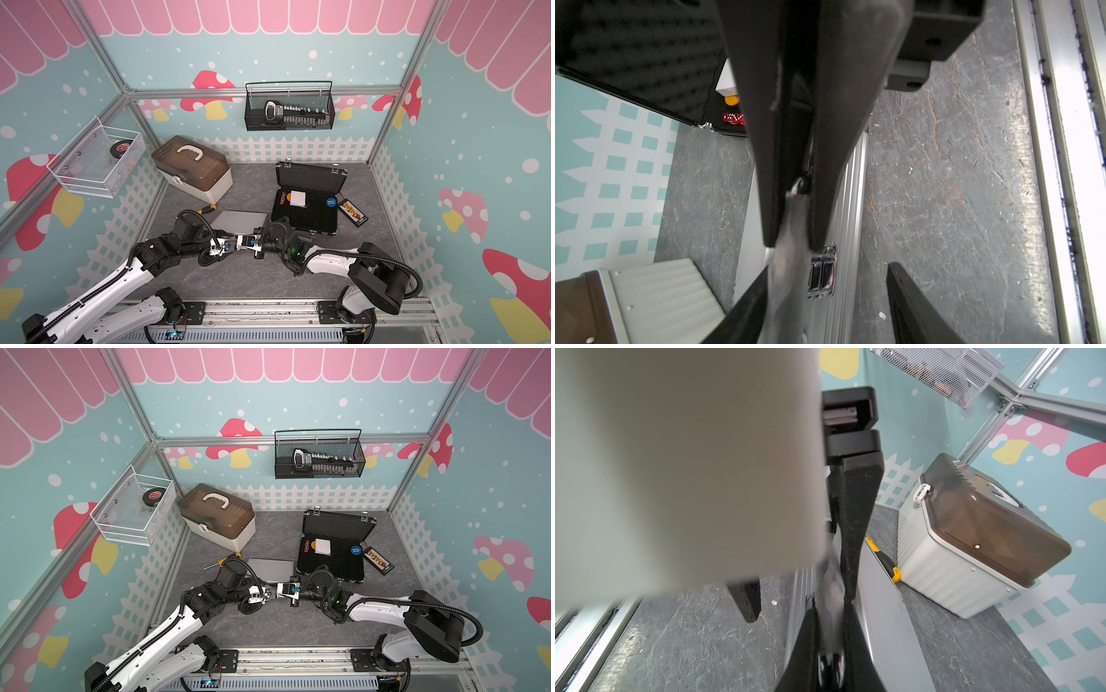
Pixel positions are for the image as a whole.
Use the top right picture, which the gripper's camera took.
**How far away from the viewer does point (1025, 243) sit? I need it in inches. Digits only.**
7

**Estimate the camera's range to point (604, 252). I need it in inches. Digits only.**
17

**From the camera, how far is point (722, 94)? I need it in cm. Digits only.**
38

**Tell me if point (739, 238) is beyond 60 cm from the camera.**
Nope.

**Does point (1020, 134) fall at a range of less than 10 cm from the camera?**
Nope.

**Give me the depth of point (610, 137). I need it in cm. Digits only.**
44

